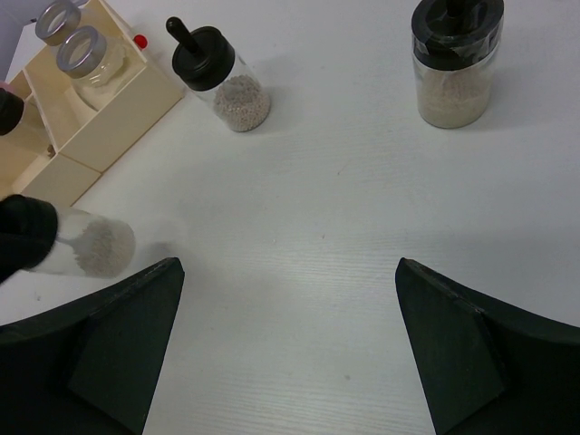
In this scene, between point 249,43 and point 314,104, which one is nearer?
point 314,104

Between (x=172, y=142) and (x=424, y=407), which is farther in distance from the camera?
(x=172, y=142)

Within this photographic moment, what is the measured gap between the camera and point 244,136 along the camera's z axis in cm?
43.6

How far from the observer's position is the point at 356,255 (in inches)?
13.35

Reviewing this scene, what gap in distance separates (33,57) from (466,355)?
0.699 metres

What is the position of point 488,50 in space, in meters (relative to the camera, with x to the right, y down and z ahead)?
(0.146, -0.120, 0.257)

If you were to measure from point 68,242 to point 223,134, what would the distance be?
0.223 metres

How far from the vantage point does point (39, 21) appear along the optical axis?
499 mm

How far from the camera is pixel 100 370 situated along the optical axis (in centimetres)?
8.8

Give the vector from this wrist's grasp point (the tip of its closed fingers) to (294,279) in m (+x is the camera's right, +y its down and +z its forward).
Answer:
(0.008, 0.042, 0.206)

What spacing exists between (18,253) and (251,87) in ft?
0.881

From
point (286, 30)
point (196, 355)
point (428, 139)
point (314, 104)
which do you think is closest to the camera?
point (428, 139)

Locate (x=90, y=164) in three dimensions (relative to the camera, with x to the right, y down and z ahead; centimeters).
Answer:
(-27.2, -7.1, 49.0)

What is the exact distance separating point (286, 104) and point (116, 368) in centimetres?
37.6

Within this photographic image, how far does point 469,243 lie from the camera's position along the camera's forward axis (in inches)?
11.99

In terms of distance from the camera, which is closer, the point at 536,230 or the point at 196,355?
the point at 536,230

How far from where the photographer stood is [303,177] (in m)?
0.387

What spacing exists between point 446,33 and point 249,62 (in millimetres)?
282

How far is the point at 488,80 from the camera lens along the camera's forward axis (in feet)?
0.964

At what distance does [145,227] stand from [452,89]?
37.4 centimetres

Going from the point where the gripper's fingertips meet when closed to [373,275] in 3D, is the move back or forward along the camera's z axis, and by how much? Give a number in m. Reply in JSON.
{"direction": "forward", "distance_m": 0.178}

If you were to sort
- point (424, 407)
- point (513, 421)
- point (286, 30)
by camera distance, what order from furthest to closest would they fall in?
point (286, 30) → point (424, 407) → point (513, 421)

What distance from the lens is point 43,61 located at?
0.559 meters

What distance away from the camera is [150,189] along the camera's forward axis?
469 millimetres

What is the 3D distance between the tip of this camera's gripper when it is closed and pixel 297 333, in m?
0.209

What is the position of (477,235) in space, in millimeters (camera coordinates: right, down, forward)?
(163, 16, 304)

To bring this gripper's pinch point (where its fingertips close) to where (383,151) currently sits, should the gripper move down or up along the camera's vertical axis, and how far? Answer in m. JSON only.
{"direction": "up", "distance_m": 0.086}
